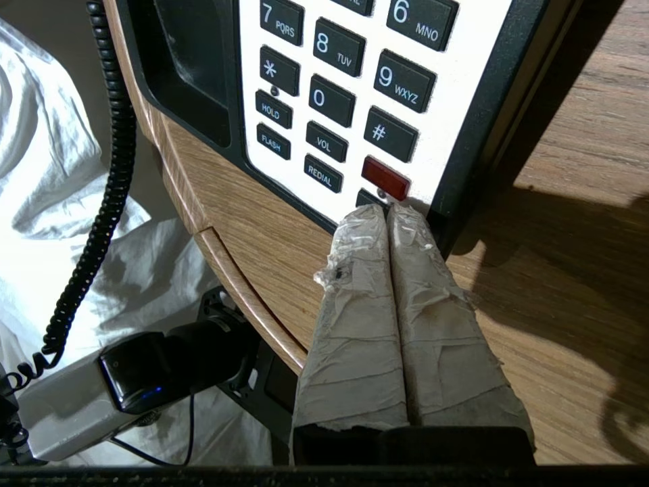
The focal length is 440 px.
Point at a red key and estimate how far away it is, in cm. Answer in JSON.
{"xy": [386, 177], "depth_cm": 11.2}
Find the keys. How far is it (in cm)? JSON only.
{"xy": [332, 102], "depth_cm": 10.9}
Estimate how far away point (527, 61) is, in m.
0.080
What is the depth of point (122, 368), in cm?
43.1
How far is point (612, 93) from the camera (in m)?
0.103
